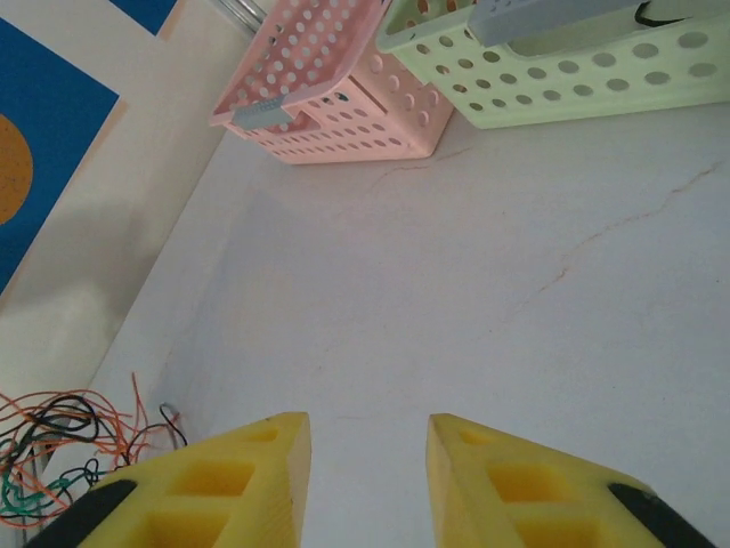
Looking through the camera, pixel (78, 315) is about 64.6 centimetres away.
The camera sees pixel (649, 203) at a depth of 17.6 centimetres.
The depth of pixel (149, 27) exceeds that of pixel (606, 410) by 50.3 centimetres.
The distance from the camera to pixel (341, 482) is 22.3 centimetres.
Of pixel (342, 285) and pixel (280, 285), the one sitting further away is pixel (280, 285).
